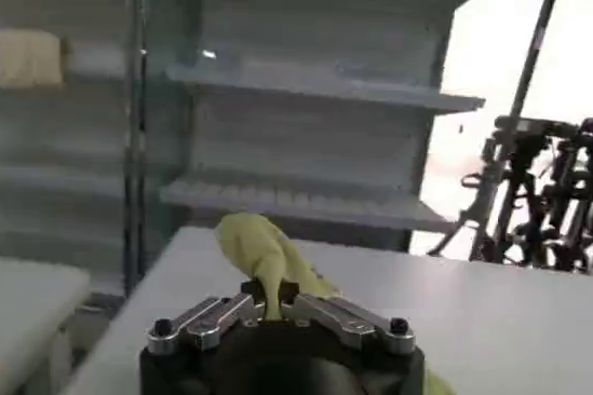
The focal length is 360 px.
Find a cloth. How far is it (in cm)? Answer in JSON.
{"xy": [27, 48], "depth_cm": 99.8}
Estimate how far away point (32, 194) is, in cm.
143.9
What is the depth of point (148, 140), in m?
0.978
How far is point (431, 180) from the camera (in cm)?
142.9
